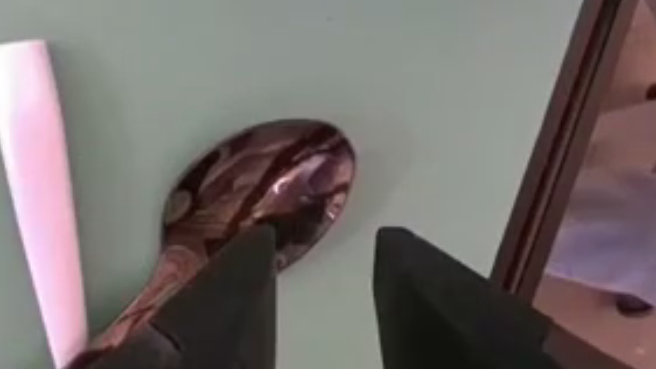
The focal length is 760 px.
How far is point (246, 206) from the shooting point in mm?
190

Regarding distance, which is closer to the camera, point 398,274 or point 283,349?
point 398,274

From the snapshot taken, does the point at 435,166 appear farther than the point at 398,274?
Yes

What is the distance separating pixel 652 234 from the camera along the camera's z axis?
0.68m

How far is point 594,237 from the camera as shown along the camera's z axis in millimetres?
734

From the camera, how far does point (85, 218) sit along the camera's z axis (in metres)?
0.19

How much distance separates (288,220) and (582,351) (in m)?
0.13

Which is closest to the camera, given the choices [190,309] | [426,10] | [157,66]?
[190,309]

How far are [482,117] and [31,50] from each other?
0.13 metres

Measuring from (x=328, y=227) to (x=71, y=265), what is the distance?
6.6 cm

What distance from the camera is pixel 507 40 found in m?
0.22

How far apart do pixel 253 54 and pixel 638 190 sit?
1.962 ft

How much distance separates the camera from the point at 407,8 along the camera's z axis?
21.0cm

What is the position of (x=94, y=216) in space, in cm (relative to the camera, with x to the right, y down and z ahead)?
(-6.0, 0.8, 18.9)

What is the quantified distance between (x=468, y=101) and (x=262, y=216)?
2.83 inches

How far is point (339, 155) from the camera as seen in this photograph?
195 millimetres

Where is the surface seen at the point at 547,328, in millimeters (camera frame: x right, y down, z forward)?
(21, 14, 77)

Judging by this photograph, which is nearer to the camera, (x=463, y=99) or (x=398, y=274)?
(x=398, y=274)

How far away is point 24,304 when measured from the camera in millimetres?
187

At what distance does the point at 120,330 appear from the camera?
0.19m

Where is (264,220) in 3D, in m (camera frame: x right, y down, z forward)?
(-0.016, 0.009, 0.192)

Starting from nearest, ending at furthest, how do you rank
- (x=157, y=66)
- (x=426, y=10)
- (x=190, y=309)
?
(x=190, y=309) → (x=157, y=66) → (x=426, y=10)

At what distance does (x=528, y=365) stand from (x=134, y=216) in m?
0.14
